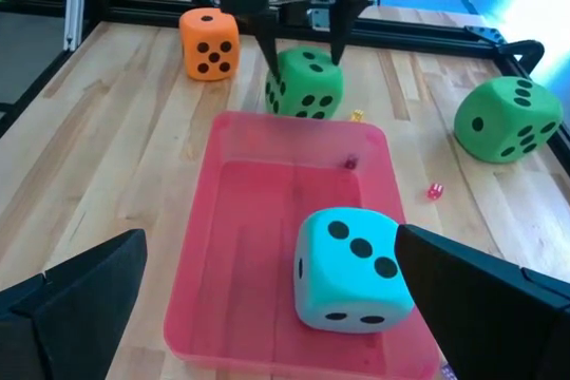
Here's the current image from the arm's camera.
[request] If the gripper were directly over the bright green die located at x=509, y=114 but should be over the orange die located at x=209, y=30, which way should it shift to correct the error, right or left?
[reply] left
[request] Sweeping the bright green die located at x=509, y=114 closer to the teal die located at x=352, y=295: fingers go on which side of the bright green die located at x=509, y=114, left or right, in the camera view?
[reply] right
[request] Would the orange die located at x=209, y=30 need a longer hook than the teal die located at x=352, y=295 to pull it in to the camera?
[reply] yes
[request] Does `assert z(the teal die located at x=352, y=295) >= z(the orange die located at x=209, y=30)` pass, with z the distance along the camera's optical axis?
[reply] no
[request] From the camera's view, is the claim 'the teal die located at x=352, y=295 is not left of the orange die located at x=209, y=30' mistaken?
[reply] no
